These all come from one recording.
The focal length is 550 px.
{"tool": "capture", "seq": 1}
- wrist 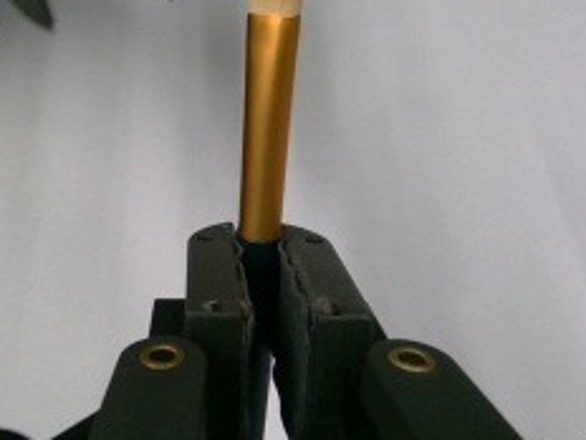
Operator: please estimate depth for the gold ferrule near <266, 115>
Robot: around 0.087 m
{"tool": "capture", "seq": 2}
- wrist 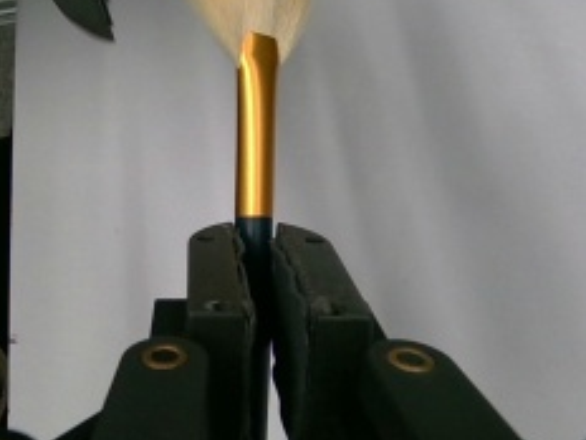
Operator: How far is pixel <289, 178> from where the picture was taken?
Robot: around 0.226 m
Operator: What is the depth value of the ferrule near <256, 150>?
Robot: around 0.092 m
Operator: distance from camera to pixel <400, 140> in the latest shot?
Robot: around 0.235 m
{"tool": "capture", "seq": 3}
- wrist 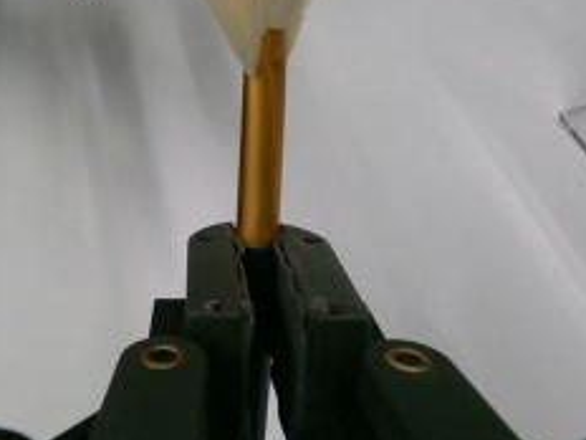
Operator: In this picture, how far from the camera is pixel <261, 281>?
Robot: around 0.095 m
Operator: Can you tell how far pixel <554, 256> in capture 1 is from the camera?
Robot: around 0.239 m
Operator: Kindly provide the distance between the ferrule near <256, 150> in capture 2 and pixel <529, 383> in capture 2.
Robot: around 0.149 m
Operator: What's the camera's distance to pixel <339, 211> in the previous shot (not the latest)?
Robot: around 0.220 m
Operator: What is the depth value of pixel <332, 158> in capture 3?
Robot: around 0.265 m
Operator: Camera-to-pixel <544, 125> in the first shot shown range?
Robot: around 0.271 m
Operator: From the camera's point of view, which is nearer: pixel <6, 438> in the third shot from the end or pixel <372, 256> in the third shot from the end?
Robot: pixel <6, 438> in the third shot from the end
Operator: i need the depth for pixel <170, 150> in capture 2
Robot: around 0.230 m
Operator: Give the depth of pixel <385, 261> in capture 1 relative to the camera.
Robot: around 0.235 m
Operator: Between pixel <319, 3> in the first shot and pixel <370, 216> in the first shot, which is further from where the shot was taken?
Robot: pixel <319, 3> in the first shot
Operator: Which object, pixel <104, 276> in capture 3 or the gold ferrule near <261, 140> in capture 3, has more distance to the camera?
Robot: pixel <104, 276> in capture 3
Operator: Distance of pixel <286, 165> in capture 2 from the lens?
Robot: around 0.228 m
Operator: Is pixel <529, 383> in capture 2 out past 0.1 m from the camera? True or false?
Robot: true
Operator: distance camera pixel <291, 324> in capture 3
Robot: around 0.082 m
